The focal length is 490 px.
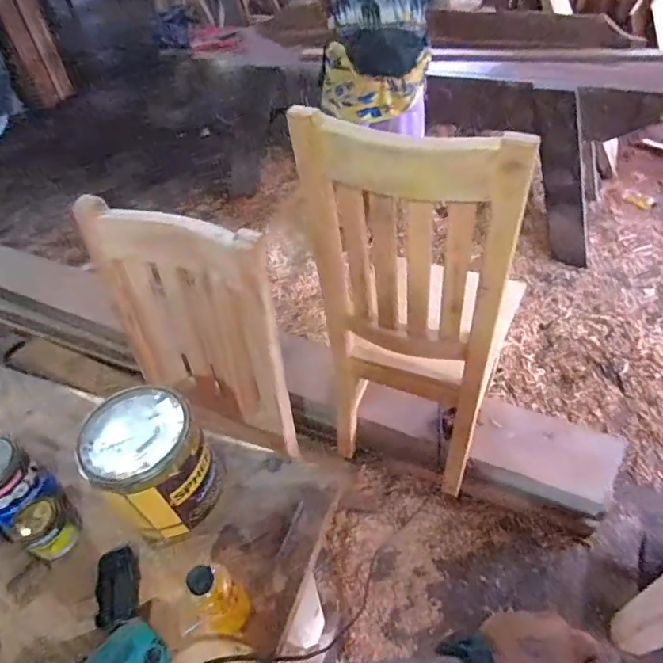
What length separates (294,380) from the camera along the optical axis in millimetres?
1536

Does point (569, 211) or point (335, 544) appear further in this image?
point (569, 211)

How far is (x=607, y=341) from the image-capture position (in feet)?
6.250

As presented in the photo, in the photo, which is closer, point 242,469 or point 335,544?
point 242,469

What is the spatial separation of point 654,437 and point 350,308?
1270 millimetres

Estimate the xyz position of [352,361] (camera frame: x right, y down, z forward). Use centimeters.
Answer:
(5.5, 7.8, 125.5)

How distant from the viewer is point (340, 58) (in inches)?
67.09

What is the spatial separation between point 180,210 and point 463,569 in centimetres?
217.7

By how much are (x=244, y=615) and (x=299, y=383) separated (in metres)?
0.900

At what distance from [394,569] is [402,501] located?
20.1 centimetres

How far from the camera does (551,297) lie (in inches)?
82.17

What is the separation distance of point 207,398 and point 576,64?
2237 mm

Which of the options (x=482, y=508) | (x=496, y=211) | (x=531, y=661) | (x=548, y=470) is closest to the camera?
(x=531, y=661)

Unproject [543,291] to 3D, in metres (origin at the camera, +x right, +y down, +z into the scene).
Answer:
(0.930, -0.176, 2.111)

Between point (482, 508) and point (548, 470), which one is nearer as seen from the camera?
point (548, 470)

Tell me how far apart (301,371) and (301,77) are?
1513 mm

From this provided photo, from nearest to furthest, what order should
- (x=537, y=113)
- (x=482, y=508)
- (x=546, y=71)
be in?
1. (x=482, y=508)
2. (x=537, y=113)
3. (x=546, y=71)

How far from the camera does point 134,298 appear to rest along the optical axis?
3.253 feet

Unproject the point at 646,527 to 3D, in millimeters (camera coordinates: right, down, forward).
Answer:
(942, 585, 1422)

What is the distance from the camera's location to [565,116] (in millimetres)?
1901

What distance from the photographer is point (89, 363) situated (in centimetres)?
192.5

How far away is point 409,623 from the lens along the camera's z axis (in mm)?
1301

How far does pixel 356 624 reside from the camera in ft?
4.268
